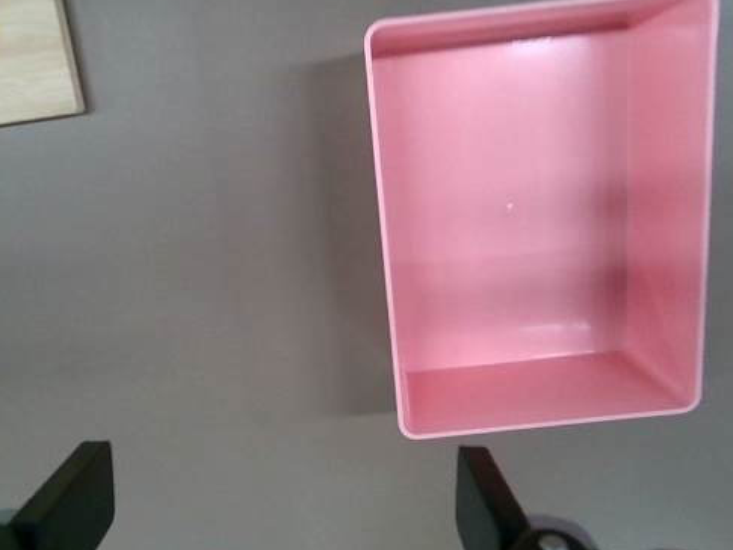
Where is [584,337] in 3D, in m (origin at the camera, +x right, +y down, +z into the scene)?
(0.206, 0.059, 0.573)

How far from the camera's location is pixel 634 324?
0.56 metres

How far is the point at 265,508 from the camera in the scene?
60.5cm

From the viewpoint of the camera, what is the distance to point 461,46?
49.0 cm

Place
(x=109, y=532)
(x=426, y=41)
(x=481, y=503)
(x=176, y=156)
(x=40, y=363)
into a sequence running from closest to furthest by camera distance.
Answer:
(x=481, y=503) → (x=426, y=41) → (x=176, y=156) → (x=40, y=363) → (x=109, y=532)

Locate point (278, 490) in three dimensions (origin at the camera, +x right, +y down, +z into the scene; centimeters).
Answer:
(-9.0, 21.8, 60.0)

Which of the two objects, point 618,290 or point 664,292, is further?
point 618,290

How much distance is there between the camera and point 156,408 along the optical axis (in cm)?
56.9

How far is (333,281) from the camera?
543 mm

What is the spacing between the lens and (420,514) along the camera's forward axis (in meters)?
0.62

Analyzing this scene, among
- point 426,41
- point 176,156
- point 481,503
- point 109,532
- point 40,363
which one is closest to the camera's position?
point 481,503

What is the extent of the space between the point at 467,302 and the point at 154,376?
30.8 cm

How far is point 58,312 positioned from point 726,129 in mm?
628

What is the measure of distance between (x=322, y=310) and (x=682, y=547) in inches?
17.93

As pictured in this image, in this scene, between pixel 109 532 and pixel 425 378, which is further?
pixel 109 532

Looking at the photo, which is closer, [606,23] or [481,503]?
[481,503]

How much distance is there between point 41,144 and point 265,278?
0.23 m

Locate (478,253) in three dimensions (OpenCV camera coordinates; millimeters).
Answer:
(102, -21, 544)

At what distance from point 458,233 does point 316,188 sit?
135 millimetres

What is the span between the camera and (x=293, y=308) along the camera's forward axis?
0.55m

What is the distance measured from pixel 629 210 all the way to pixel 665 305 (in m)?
0.09

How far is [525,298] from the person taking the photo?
1.834ft

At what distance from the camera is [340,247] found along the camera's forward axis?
534 millimetres
